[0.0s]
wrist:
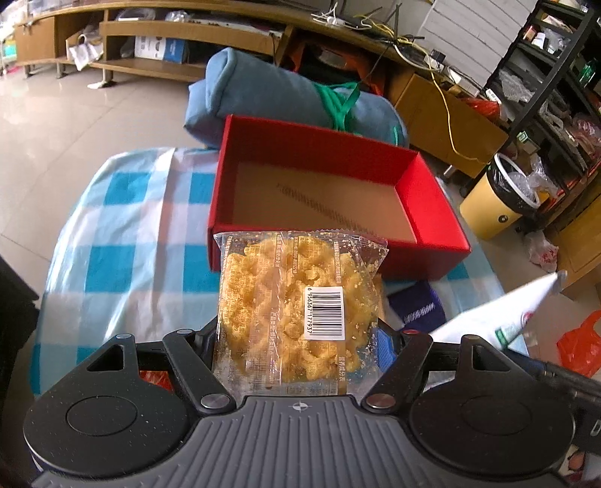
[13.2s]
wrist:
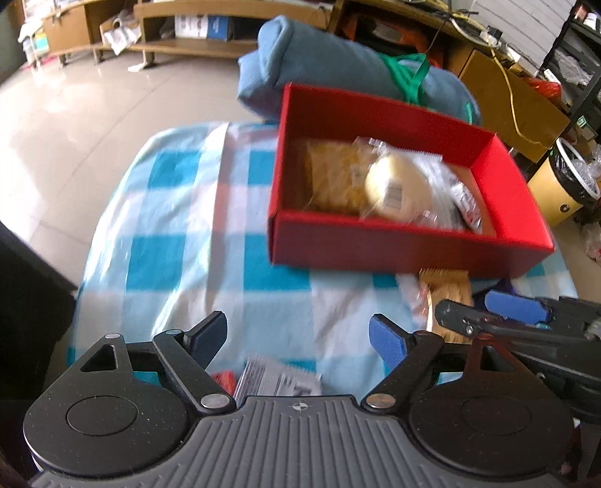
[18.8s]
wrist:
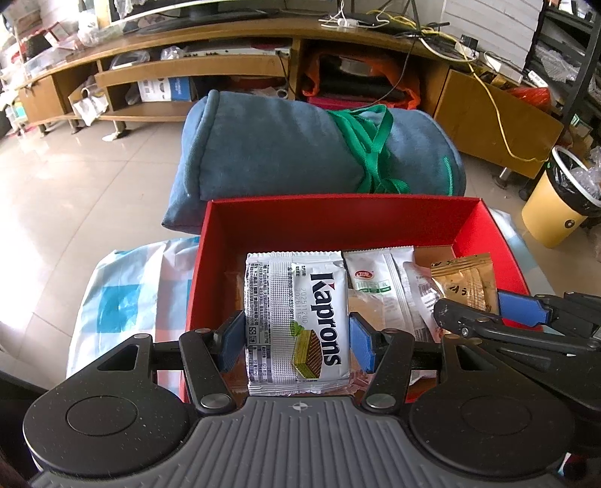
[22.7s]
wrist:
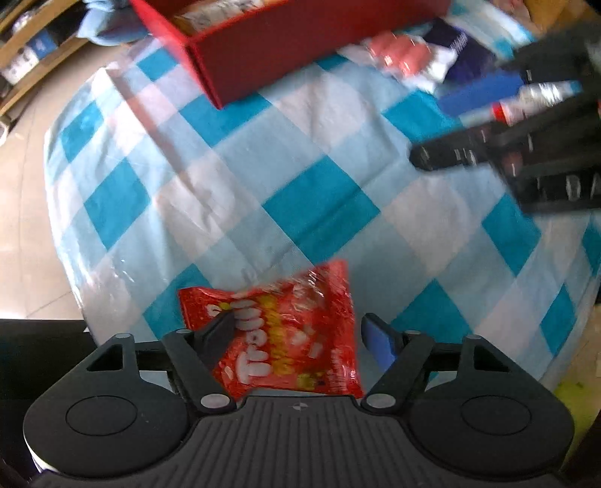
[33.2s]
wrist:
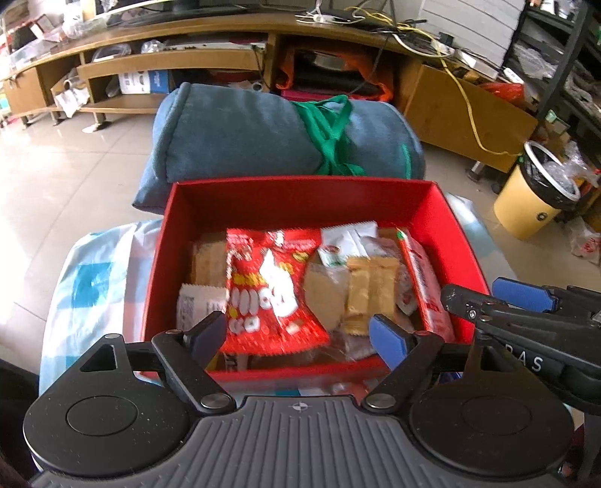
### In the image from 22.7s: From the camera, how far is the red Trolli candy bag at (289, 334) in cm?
Approximately 13.9 cm

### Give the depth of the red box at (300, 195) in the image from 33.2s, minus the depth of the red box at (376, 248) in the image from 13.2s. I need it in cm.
7.7 cm

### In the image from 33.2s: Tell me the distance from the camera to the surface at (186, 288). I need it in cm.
Approximately 20.9 cm

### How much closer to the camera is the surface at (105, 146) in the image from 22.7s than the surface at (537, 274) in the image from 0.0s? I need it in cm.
81.1 cm

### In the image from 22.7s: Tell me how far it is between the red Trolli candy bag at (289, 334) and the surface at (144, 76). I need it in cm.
Approximately 25.7 cm

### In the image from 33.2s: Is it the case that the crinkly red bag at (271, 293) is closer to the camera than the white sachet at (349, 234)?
Yep

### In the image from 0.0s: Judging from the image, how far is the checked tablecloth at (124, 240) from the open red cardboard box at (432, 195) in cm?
Approximately 37.9 cm

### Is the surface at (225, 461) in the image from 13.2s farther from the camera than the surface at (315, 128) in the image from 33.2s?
Nope

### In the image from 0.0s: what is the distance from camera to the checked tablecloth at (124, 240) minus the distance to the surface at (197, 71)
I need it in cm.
Approximately -51.5 cm

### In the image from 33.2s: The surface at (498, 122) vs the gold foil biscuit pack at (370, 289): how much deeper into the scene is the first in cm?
Approximately 35.9 cm

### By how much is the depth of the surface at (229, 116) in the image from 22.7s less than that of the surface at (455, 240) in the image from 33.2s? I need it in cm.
7.0 cm

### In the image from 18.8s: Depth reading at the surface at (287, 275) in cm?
Approximately 14.9 cm

